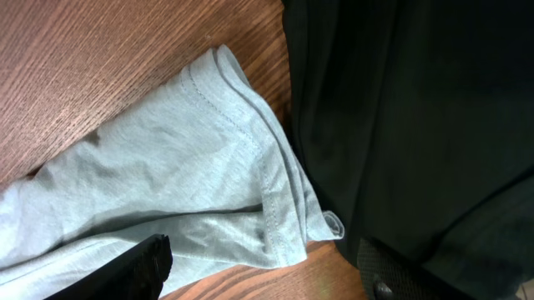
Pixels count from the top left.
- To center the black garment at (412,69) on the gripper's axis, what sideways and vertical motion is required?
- 3.3 in to the right / 1.9 in up.
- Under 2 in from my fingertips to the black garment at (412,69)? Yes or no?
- No.
